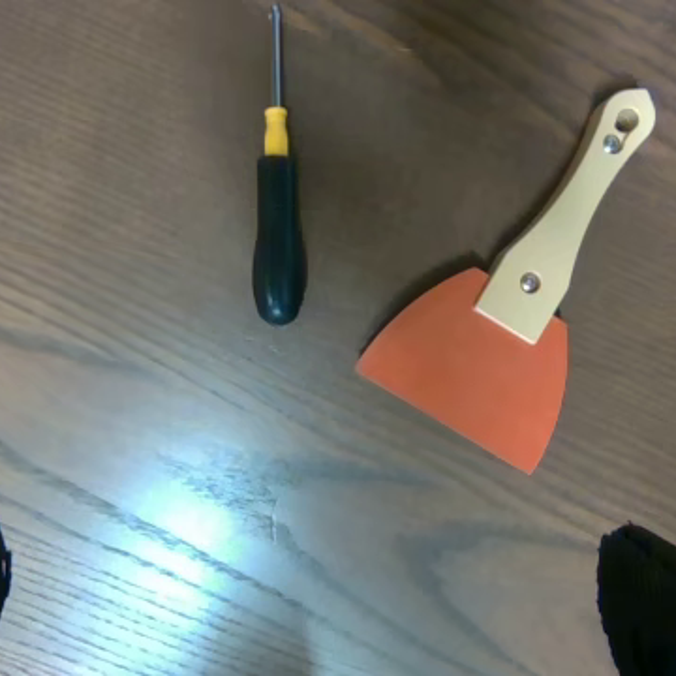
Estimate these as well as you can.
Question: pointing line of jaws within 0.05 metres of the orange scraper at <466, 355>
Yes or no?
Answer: No.

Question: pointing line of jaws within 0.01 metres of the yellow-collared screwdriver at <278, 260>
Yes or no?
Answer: No.

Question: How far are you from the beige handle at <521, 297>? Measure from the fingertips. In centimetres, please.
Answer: 21.7

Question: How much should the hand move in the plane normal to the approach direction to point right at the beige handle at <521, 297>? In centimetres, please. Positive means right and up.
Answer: [9.9, -3.4]

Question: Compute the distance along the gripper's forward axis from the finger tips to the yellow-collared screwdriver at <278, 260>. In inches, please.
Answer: 7.5

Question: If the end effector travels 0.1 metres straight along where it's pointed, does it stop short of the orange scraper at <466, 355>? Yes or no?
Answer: Yes.

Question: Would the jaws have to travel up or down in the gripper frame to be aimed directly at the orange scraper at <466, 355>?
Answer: down

